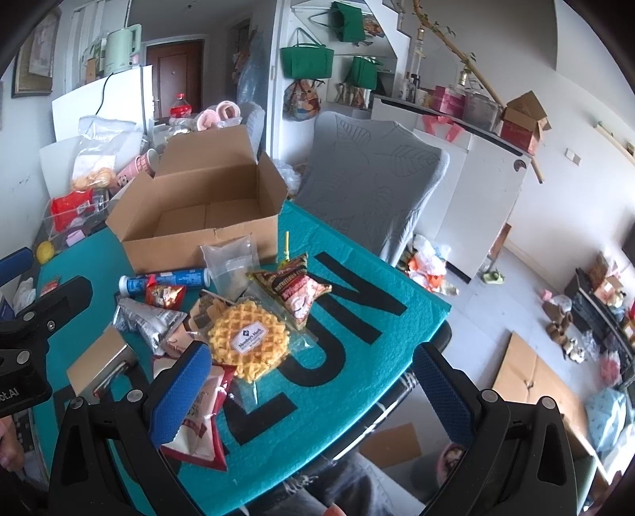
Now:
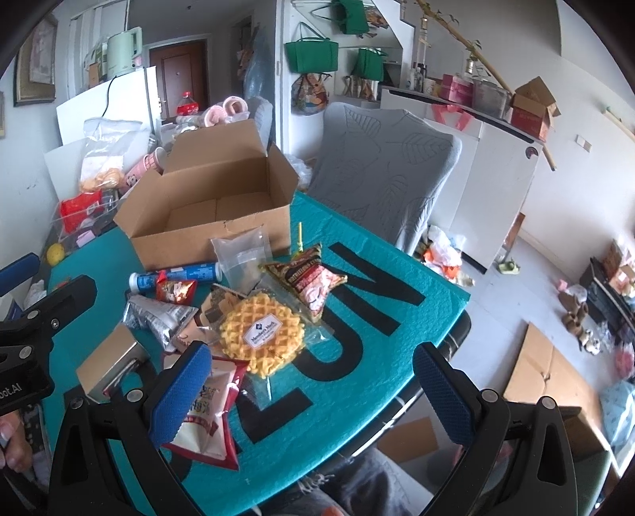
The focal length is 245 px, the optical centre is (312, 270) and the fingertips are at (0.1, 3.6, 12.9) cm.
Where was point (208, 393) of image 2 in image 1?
[197, 396]
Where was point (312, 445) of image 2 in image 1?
[296, 448]
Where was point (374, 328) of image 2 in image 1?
[357, 337]
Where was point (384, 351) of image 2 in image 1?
[366, 359]
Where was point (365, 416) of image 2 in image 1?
[348, 421]
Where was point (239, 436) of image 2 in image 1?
[226, 438]
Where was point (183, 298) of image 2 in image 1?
[172, 303]
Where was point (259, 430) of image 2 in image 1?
[245, 432]
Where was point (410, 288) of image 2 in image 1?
[393, 299]
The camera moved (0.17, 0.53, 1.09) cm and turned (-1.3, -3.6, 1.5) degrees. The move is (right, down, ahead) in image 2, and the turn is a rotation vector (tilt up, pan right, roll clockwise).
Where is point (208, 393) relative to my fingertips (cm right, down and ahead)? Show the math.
Match in image 1: (197, 396)
Lens distortion: too large to triangulate
Depth ~ 18.9 cm
Right of the camera ~ -9.5 cm
Down from the camera ~ 11.2 cm
Offset = (right, down, depth) - fingertips = (-9.5, 11.2, 18.9) - (0.1, 3.6, 12.9) = (-9.6, 7.6, 6.0) cm
Would the fingertips close on that exact spot? no
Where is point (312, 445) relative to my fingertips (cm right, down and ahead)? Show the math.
Match in image 1: (296, 448)
Lens distortion: too large to triangulate
Depth ~ 18.3 cm
Right of the camera ~ 0.0 cm
Down from the camera ~ 16.0 cm
Offset = (right, down, depth) - fingertips = (0.0, 16.0, 18.3) - (0.1, 3.6, 12.9) = (-0.1, 12.4, 5.4) cm
Would the fingertips close on that exact spot? no
